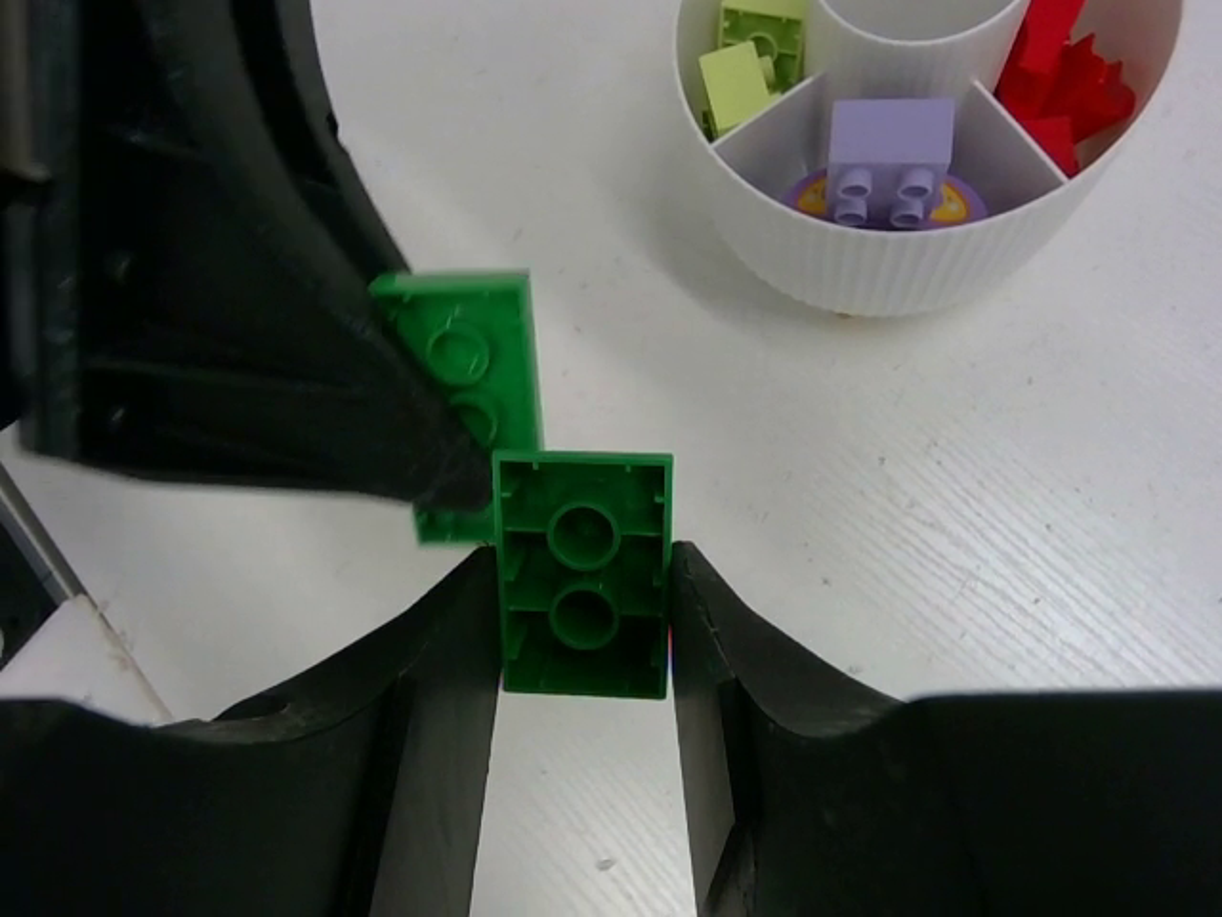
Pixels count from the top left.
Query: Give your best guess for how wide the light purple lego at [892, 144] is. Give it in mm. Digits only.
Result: 31
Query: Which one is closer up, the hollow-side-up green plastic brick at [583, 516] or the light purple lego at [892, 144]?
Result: hollow-side-up green plastic brick
